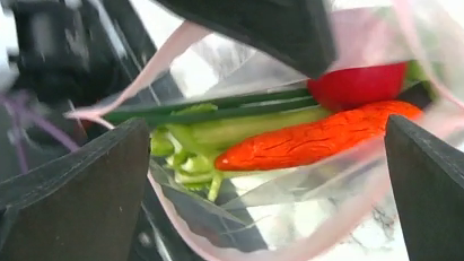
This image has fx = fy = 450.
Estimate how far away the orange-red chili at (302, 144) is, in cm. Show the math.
True size ≈ 14.5 cm
Endpoints: (217, 168), (421, 111)
Size in pixels = √((421 − 217)² + (168 − 111)²) = 212 px
Depth = focal length × true size ÷ size in pixels = 450 × 14.5 ÷ 212 = 30.8 cm
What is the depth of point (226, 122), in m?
0.28
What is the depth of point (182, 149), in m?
0.26
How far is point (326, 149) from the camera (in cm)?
28.5
